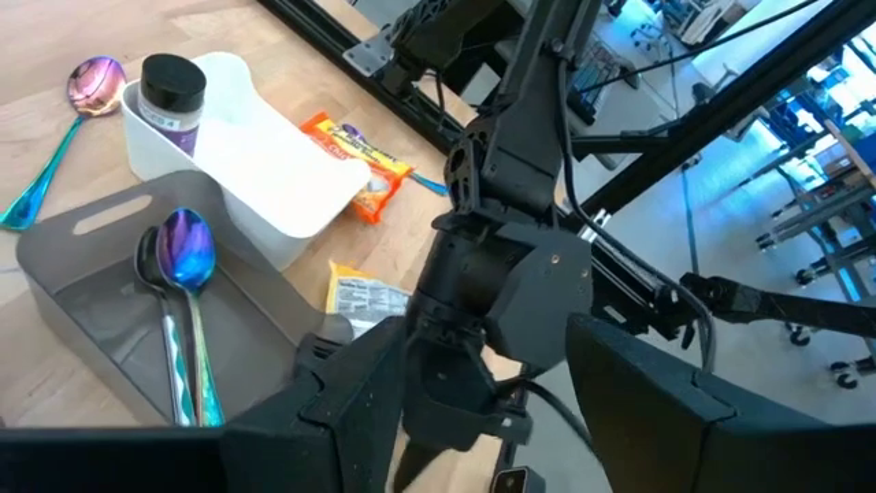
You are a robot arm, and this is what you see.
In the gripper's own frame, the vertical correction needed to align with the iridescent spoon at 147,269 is 8.0 centimetres down.
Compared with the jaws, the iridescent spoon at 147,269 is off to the left.
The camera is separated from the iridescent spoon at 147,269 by 35.6 centimetres.
